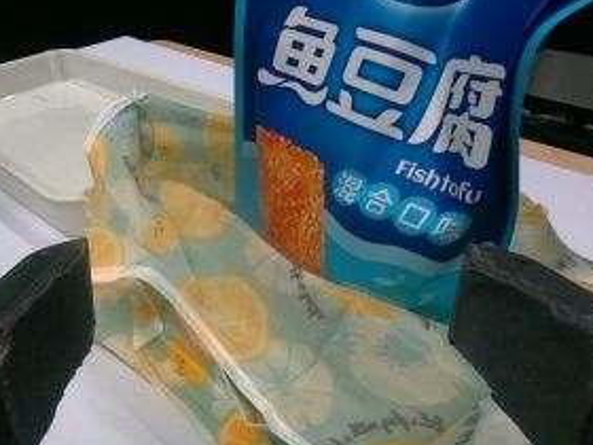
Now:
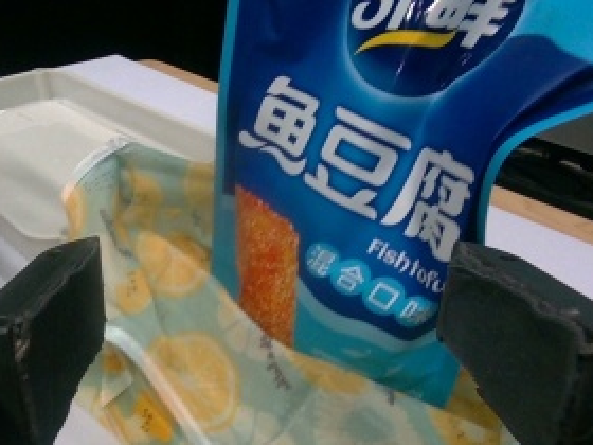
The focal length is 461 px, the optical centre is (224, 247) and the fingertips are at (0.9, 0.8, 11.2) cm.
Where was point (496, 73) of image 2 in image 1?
out of view
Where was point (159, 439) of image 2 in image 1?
[193, 382]
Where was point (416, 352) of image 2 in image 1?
[450, 276]
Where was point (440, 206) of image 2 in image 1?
[470, 112]
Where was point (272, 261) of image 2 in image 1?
[297, 198]
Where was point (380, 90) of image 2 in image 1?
[401, 2]
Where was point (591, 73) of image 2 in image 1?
out of view
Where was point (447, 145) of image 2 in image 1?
[475, 49]
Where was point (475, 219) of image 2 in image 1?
[508, 117]
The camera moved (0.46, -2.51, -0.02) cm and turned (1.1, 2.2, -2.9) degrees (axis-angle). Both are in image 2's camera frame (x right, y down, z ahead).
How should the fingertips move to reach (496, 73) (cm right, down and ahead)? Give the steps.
Same point in image 1: out of view, so can't triangulate
Depth by eye ≈ 15.2 cm
Right of the camera = (x - centre x) × depth / focal length = (496 - 224) × 15.2 / 461 = 9.0 cm
Down from the camera = (y - centre y) × depth / focal length = (73 - 247) × 15.2 / 461 = -5.7 cm
Offset = (right, down, depth) - fingertips = (9.0, -5.7, 15.2) - (0.9, 0.8, 11.2) = (8.1, -6.5, 4.0) cm
Would the fingertips close on that exact spot? no
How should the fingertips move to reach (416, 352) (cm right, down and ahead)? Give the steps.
Same point in image 1: (450, 276)
Lens distortion: small
Corrected for the turn = (450, 276) rotated by (-1.1, -2.2, 2.9) degrees = (427, 295)
Disparity in y = 295 - 352 = -57 px
Pixels from centre = 295 - 247 = 48 px
Depth = (focal length × move down - pixels from centre × move ahead) / disparity = (461 × (-2.51) - 48 × (-0.02)) / (-57) = (-1157.11 - (-0.96)) / (-57) = -1156.15 / (-57) = 20.3 cm
Right of the camera = (x - centre x) × depth / focal length = (416 - 224) × 20.3 / 461 = 8.5 cm
Down from the camera = (y - centre y) × depth / focal length = (352 - 247) × 20.3 / 461 = 4.6 cm
Offset = (right, down, depth) - fingertips = (8.5, 4.6, 20.3) - (0.9, 0.8, 11.2) = (7.6, 3.8, 9.1) cm
Would the fingertips close on that exact spot? no
